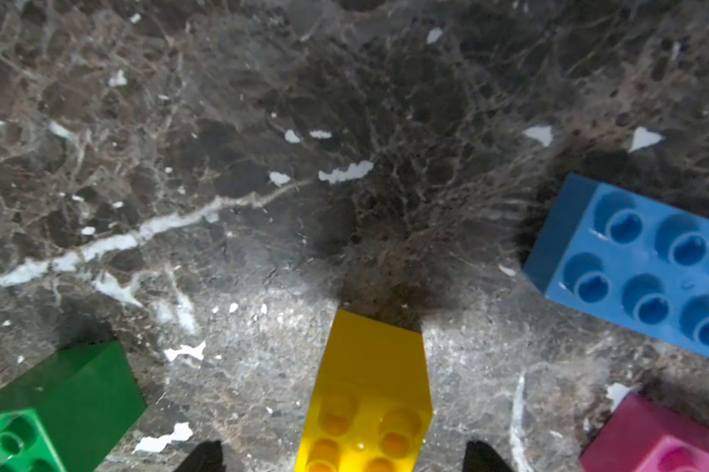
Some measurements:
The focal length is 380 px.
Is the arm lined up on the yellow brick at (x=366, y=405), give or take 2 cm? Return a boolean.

True

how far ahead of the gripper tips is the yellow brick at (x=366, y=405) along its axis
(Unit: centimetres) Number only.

0.8

